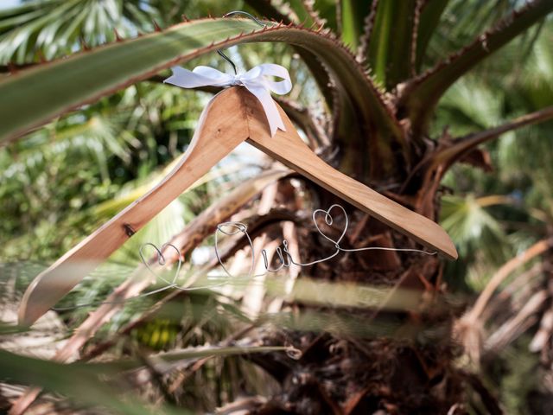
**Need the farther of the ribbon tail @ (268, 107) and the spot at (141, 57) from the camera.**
the ribbon tail @ (268, 107)

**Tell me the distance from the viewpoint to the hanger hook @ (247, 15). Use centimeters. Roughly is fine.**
104 cm

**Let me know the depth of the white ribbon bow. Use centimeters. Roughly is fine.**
100 cm

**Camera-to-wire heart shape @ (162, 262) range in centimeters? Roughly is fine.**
108 cm

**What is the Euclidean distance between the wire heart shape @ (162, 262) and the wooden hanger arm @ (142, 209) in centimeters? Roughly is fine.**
15 cm

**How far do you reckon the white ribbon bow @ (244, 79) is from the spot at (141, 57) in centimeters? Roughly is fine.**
22 cm

